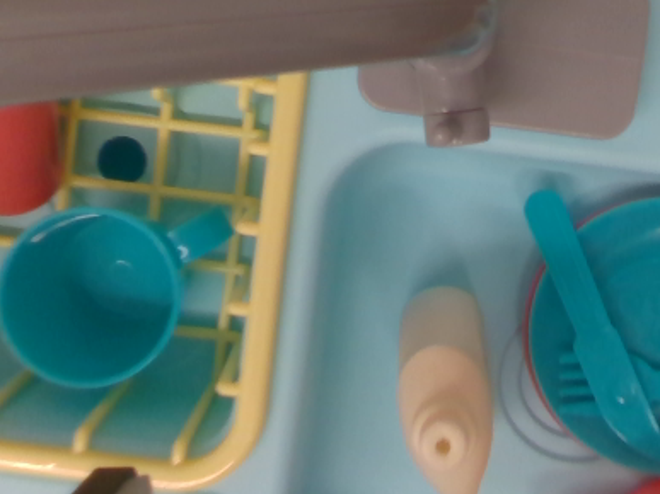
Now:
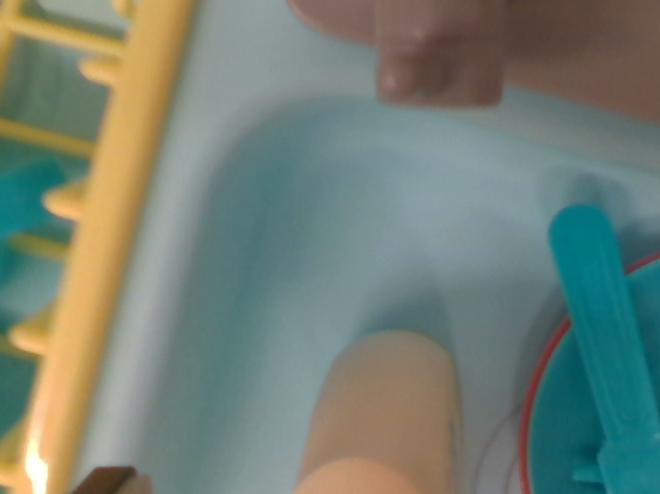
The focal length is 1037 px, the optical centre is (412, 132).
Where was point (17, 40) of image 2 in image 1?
[173, 135]
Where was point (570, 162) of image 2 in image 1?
[531, 165]
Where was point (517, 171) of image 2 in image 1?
[499, 175]
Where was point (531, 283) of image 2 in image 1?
[517, 245]
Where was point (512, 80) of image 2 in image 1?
[492, 123]
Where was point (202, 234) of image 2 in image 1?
[324, 234]
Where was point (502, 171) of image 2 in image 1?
[489, 176]
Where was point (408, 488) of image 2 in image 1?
[465, 357]
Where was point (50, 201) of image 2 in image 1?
[239, 227]
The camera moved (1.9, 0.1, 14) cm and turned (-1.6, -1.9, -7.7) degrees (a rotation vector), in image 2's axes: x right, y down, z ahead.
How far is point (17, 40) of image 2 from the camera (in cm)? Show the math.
Match in image 1: (173, 135)
Lens distortion: small
Corrected for the turn = (173, 135) rotated by (1.6, 1.9, 7.7) degrees = (212, 77)
Parallax in x = 212 − 17 = 195 px
Pixels from centre = 212 − 412 = -200 px
Depth = (focal length × move right − pixels from centre × move ahead) ÷ parallax = (1037 × 1.9 − (-200) × 14) ÷ 195 = (1970.3 − (-2800)) ÷ 195 = 4770.3 ÷ 195 = 24.5 cm
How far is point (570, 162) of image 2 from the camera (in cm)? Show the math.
Match in image 1: (531, 165)
Lens distortion: small
Corrected for the turn = (531, 165) rotated by (1.6, 1.9, 7.7) degrees = (562, 154)
Parallax in x = 562 − 570 = -8 px, too small to triangulate
Estimated depth ≈ 24.8 cm
